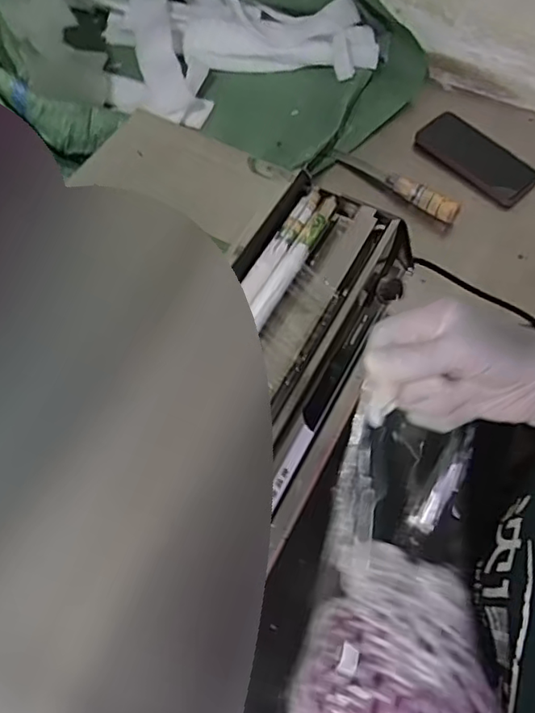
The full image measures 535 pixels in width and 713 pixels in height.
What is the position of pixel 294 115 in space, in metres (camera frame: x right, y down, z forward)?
(0.038, -0.320, 0.765)

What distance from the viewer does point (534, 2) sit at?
0.71m

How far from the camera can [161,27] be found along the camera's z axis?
2.611 ft

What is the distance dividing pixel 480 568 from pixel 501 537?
0.03m

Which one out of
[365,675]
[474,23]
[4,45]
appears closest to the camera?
[365,675]

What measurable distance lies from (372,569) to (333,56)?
2.323ft

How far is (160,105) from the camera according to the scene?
0.77 m

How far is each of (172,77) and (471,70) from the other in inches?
16.61

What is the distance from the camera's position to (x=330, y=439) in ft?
1.54

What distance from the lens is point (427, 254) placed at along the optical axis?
2.328ft

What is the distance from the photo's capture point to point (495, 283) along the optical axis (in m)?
0.70

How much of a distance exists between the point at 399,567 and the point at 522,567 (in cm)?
6.7

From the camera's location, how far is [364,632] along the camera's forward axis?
299 mm

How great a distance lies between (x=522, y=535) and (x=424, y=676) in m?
0.10

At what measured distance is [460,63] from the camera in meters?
0.81

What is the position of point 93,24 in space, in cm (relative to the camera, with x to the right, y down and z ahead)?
(-25.3, -48.5, 85.7)

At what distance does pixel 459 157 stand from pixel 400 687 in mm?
643

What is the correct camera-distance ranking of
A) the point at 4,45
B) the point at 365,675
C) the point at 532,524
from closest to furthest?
the point at 365,675 < the point at 532,524 < the point at 4,45

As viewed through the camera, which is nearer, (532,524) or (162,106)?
(532,524)

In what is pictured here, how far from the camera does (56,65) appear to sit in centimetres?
80.0

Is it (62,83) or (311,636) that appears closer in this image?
(311,636)

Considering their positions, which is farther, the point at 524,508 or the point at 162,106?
the point at 162,106

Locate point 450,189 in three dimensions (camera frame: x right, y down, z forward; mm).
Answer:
(231, -210, 714)
